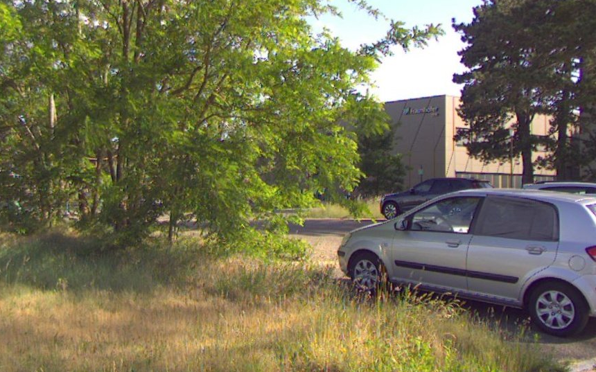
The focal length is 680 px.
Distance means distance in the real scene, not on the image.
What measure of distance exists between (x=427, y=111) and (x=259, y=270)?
200 feet

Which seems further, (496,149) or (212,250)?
(496,149)

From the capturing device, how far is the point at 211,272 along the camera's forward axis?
9.76 meters

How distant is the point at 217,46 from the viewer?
970cm

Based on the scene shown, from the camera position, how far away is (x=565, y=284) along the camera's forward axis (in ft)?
25.9

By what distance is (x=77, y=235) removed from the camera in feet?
36.1

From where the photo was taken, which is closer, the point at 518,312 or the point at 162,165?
the point at 518,312

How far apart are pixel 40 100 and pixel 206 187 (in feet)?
30.8

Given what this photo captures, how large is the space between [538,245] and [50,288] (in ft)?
18.7

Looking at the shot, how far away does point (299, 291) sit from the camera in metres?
8.58

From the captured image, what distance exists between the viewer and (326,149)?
988 centimetres

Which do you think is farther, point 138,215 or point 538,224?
point 138,215

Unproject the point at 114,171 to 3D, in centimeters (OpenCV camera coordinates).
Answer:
(-367, -27, 1328)

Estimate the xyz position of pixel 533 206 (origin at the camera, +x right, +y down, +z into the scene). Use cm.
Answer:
(255, 22, 823)

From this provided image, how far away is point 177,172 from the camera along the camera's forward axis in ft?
29.9

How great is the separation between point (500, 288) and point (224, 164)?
139 inches

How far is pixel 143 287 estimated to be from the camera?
28.6 ft

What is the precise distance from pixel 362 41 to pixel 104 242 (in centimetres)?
526

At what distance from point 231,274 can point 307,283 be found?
8.26 feet

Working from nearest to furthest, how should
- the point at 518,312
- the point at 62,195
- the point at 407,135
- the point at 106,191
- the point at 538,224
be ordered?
the point at 538,224
the point at 518,312
the point at 106,191
the point at 62,195
the point at 407,135

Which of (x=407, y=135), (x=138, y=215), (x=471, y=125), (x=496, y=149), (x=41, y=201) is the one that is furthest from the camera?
(x=407, y=135)

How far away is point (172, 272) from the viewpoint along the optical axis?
947cm

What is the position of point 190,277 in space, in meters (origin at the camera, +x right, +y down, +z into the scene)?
(-1.49, 1.21, 9.32)
